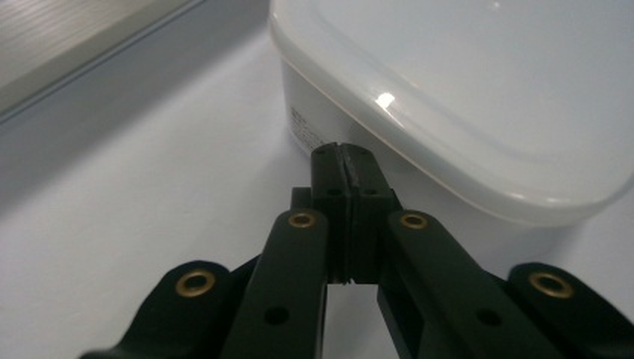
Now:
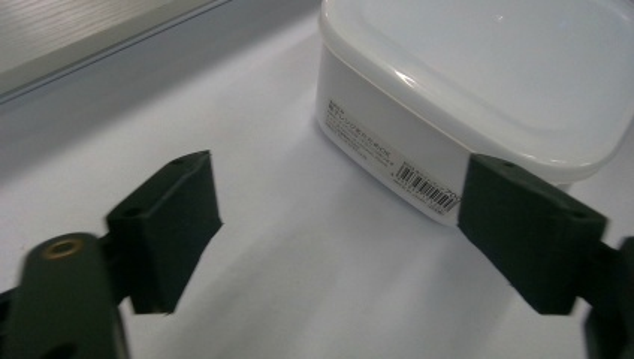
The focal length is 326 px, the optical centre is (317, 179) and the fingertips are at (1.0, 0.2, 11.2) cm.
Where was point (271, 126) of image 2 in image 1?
[245, 141]
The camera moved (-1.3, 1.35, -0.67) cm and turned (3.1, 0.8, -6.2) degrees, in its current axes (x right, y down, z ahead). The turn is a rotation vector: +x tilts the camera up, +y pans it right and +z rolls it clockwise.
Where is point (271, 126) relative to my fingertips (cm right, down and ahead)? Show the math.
Same point in image 1: (245, 141)
Lens distortion: small
Without the rotation = (245, 141) rotated by (-3.1, -0.8, 6.2) degrees = (244, 151)
Disparity in x = 244 - 271 = -27 px
Pixels from centre = 244 - 317 = -73 px
Depth = (focal length * move right - pixels from centre * move ahead) / disparity = (326 * (-1.3) - (-73) * (-0.67)) / (-27) = (-423.8 - 48.91) / (-27) = -472.71 / (-27) = 17.5 cm
Right of the camera = (x - centre x) * depth / focal length = (271 - 317) * 17.5 / 326 = -2.5 cm
Down from the camera = (y - centre y) * depth / focal length = (126 - 179) * 17.5 / 326 = -2.8 cm
Offset = (right, down, depth) - fingertips = (-2.5, -2.8, 17.5) - (1.0, 0.2, 11.2) = (-3.5, -3.0, 6.3) cm
Would the fingertips close on that exact spot? no
